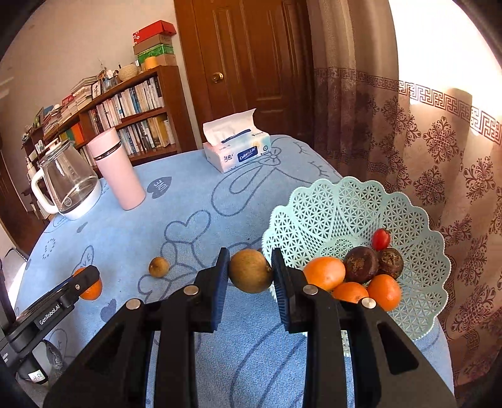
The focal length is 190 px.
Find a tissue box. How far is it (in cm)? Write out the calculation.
Pixel: (234, 152)
Edge pixels: (235, 136), (242, 164)
Apparent size = sqrt((242 - 235)^2 + (164 - 136)^2) = 29 px
Actual size ≈ 6.2 cm
Depth = focal length * actual size / apparent size = 190 * 6.2 / 29 = 40.6 cm
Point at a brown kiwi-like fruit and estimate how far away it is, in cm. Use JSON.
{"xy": [391, 264], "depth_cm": 16.2}
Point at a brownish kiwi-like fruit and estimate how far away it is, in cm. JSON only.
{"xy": [250, 272], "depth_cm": 10.6}
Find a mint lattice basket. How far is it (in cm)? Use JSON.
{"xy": [326, 218], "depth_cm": 23.7}
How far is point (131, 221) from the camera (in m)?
0.312
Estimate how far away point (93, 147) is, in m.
0.246
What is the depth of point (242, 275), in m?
0.106
